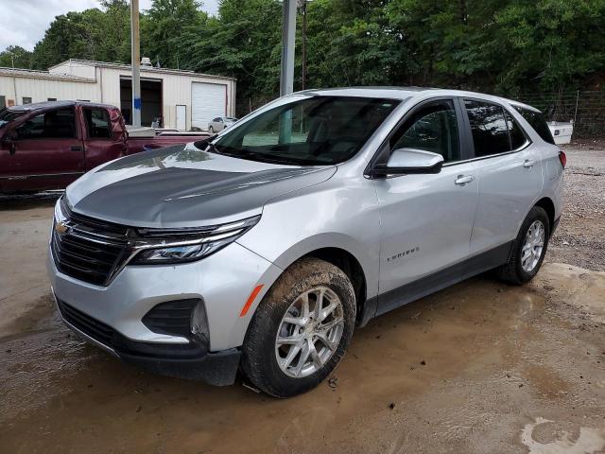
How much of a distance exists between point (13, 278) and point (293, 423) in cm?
327

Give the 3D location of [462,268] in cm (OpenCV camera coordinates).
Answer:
(119, 31, 386)

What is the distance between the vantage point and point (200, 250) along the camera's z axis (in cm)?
238

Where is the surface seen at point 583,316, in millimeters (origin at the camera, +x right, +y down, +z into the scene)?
(2296, 729, 4242)

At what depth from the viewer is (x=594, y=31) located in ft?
74.4

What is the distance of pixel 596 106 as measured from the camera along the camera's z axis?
23.0 metres

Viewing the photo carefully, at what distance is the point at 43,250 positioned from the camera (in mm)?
5551

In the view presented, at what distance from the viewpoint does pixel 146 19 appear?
5609cm

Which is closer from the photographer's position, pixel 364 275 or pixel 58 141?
pixel 364 275

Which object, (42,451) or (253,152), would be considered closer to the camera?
(42,451)

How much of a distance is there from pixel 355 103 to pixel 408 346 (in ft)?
5.69

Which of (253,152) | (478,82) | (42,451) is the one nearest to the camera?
(42,451)

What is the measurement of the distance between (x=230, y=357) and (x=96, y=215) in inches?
38.0

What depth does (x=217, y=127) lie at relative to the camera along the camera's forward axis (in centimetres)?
3080

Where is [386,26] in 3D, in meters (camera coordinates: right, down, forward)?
(5.32, -12.78, 33.06)

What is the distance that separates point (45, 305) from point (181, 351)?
2206 mm

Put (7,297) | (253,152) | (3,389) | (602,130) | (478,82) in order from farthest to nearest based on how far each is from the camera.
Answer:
(478,82), (602,130), (7,297), (253,152), (3,389)

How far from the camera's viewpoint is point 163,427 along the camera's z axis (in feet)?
8.59

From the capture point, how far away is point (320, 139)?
3.47 metres

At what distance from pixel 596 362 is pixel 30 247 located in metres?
5.42

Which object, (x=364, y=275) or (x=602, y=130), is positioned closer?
(x=364, y=275)

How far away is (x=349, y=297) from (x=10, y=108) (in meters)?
7.49

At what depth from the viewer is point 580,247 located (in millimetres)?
6133
